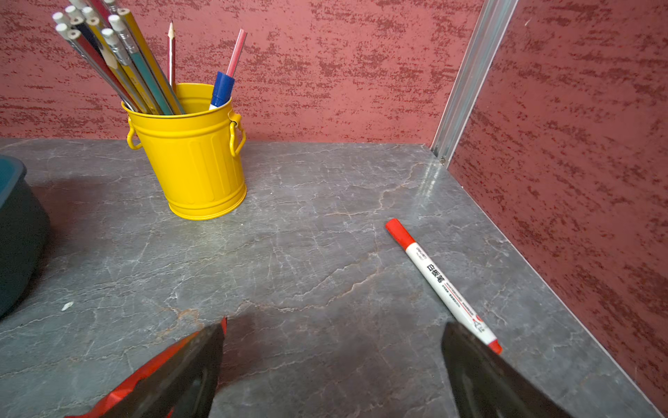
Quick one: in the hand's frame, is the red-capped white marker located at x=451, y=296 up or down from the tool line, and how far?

7.5cm down

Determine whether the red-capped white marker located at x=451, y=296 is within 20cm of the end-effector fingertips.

Yes

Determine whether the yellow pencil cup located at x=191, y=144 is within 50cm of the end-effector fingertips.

Yes

